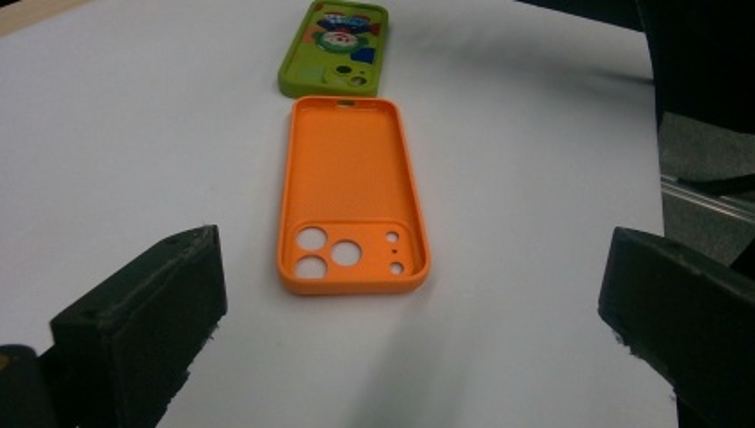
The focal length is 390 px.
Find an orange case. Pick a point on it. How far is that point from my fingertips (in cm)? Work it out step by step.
Where the fingertips would meet: at (410, 239), depth ≈ 11.4 cm
Orange case: at (353, 239), depth ≈ 20.8 cm
Forward = object depth − fingertip depth = 20.8 − 11.4 = 9.4 cm
Right of the fingertips ≈ -2.3 cm
Down from the fingertips ≈ 0.6 cm
Total distance = √(forward² + right² + down²) = √(9.4² + (-2.3)² + 0.6²) = 9.7 cm
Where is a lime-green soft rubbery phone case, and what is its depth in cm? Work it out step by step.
Location: (332, 66)
Edges: (291, 45), (381, 57)
Span in the image = √((381 − 291)² + (57 − 45)²) = 91 px
True span ≈ 7.5 cm
Distance from the camera = focal length × true span / span in the image = 390 × 7.5 / 91 = 32.1 cm
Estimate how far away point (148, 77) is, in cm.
29.0
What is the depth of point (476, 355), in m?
0.18
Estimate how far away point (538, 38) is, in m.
0.39
